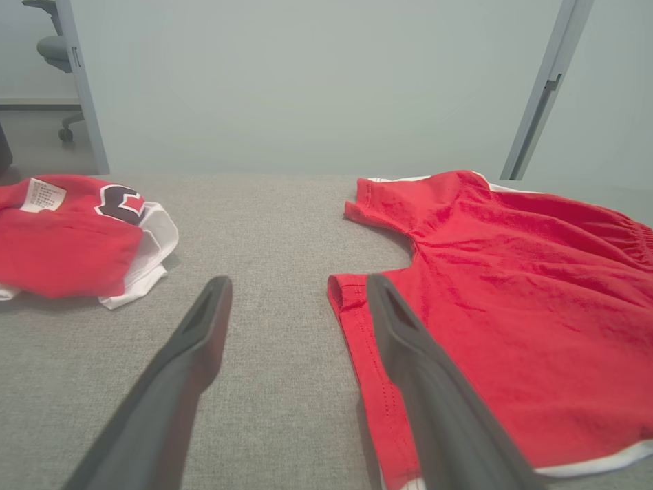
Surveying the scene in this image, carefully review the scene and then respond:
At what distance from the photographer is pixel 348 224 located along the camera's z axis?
351mm

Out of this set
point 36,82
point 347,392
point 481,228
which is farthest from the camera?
point 36,82

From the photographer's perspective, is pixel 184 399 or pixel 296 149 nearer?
pixel 184 399

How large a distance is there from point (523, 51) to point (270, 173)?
0.57 meters

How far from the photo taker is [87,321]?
8.70 inches

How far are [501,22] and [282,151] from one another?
19.37 inches

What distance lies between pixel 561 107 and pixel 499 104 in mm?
159

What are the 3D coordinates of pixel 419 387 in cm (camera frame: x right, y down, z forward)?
(1.9, 2.9, 7.2)

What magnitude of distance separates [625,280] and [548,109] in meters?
0.65

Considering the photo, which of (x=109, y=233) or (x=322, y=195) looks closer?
(x=109, y=233)

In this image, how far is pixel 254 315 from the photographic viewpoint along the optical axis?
0.783 feet

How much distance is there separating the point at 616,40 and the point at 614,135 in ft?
0.74

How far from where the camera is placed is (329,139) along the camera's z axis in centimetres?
71.4

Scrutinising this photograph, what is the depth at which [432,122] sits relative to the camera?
0.74 m

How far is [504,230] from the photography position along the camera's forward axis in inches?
13.22

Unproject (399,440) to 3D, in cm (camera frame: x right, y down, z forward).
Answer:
(3.7, 10.0, 17.8)

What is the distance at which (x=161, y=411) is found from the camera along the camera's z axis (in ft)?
0.20

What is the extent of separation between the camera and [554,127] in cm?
80.3

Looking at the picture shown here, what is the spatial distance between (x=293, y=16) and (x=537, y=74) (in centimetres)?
52.4

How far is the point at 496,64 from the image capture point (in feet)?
2.28

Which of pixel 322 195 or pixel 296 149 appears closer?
pixel 322 195

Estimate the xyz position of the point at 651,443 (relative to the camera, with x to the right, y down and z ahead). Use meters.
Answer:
(0.189, 0.116, 0.201)

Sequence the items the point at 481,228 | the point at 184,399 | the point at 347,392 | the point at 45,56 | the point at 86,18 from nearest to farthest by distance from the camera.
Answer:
the point at 184,399 < the point at 347,392 < the point at 481,228 < the point at 86,18 < the point at 45,56
